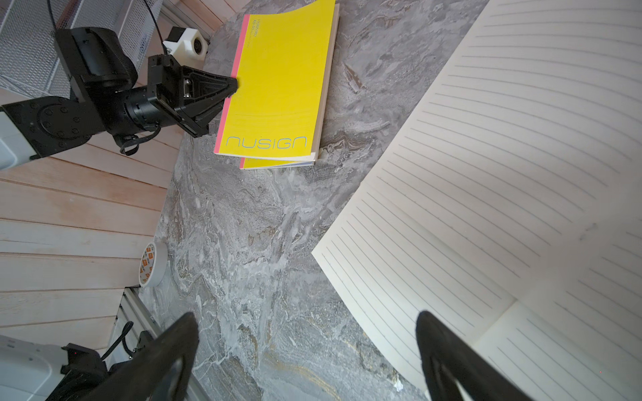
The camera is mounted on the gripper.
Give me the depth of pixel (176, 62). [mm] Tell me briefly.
Pixel (176, 62) sits 296 mm from the camera.
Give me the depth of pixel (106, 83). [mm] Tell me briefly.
Pixel (106, 83) sits 283 mm from the camera.
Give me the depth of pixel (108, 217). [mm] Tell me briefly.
Pixel (108, 217) sits 560 mm from the camera.
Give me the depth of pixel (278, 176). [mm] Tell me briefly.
Pixel (278, 176) sits 334 mm from the camera.
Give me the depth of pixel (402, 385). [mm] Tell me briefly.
Pixel (402, 385) sits 178 mm from the camera.
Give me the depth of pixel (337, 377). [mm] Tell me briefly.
Pixel (337, 377) sits 212 mm from the camera.
